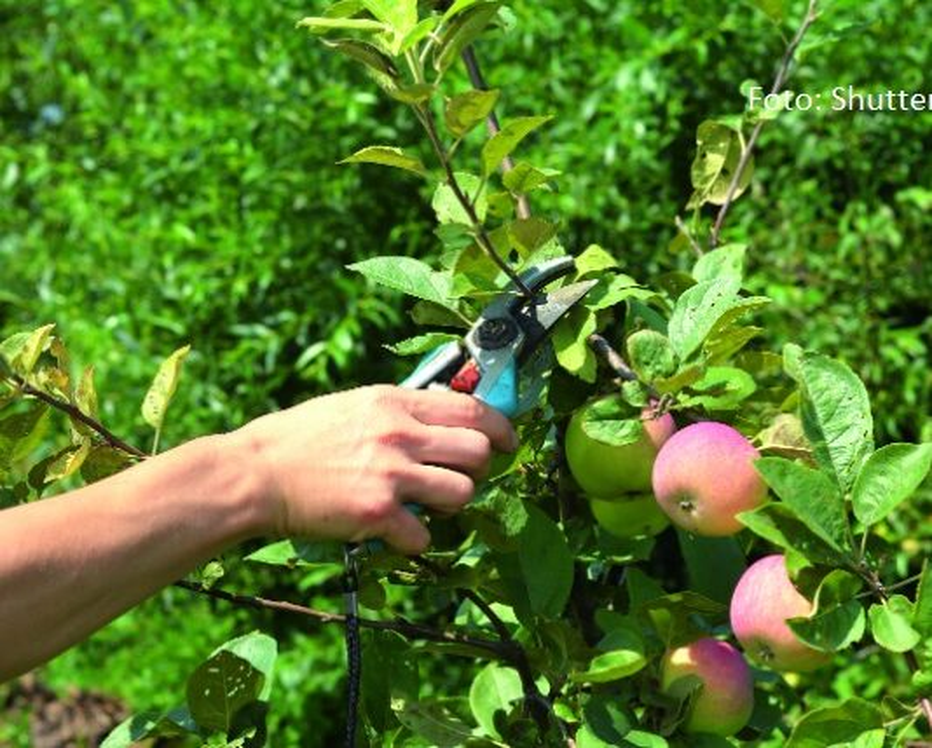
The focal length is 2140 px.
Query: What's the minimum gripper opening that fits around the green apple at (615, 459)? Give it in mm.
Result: Just about 56 mm.
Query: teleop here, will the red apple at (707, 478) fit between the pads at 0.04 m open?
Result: Nope.
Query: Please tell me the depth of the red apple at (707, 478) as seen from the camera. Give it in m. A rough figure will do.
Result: The red apple at (707, 478) sits about 1.02 m away.
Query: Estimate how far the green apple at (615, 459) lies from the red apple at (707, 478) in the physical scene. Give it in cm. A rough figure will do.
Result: My estimate is 9 cm.
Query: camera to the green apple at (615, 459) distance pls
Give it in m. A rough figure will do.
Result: Estimated at 1.10 m.
